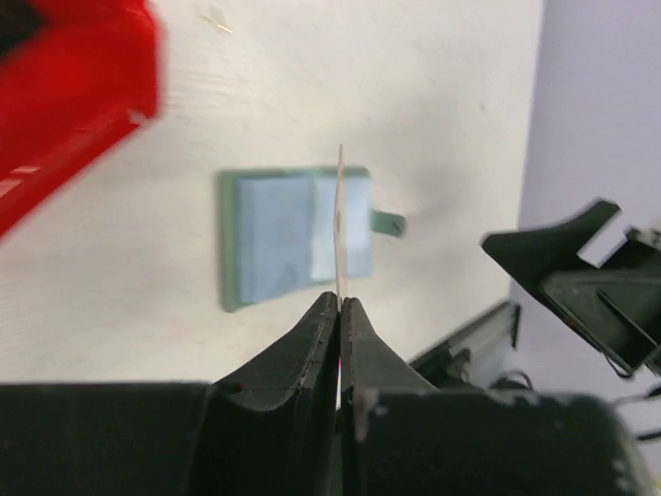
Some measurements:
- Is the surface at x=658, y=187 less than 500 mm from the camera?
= no
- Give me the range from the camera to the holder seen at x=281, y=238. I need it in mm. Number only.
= 363
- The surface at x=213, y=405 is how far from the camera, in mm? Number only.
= 34
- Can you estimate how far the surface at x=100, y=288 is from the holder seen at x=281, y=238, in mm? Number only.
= 137
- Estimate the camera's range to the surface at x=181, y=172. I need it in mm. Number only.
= 296
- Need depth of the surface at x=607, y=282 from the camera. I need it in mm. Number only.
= 261
